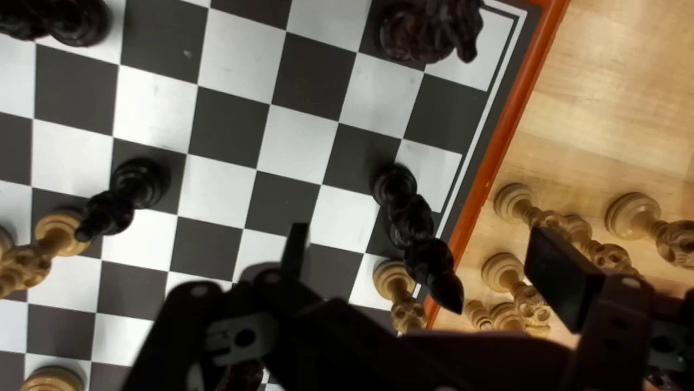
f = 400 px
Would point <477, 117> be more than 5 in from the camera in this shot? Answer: Yes
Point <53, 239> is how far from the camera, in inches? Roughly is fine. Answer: It's about 8 in away.
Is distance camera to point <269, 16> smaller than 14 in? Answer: Yes
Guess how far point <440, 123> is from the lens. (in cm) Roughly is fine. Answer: Somewhere near 24 cm.
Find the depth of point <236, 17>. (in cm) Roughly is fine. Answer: It's roughly 21 cm from the lens.
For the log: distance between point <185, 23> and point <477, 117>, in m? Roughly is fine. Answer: 0.17 m or so.
